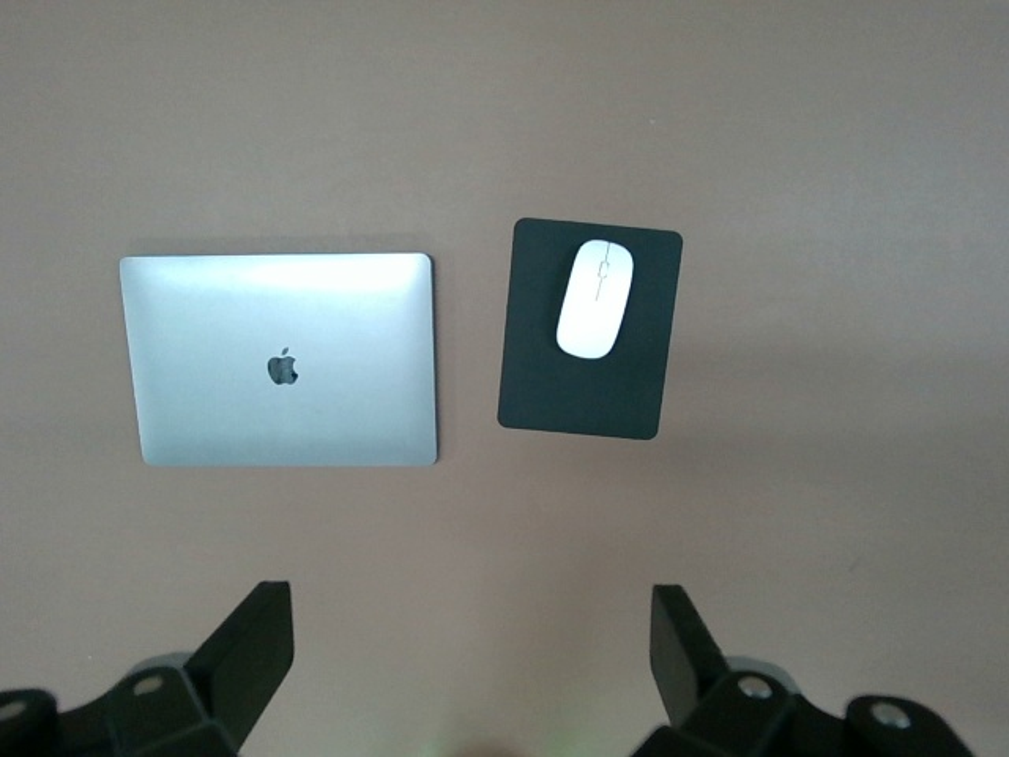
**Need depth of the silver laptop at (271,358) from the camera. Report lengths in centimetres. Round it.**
61 centimetres or so.

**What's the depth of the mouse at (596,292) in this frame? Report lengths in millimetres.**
Roughly 576 millimetres.

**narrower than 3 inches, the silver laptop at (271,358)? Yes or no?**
no

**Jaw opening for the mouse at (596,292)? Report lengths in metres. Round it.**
I'd put it at 0.06 metres.

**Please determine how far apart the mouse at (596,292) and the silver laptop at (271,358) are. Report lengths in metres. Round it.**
approx 0.33 metres

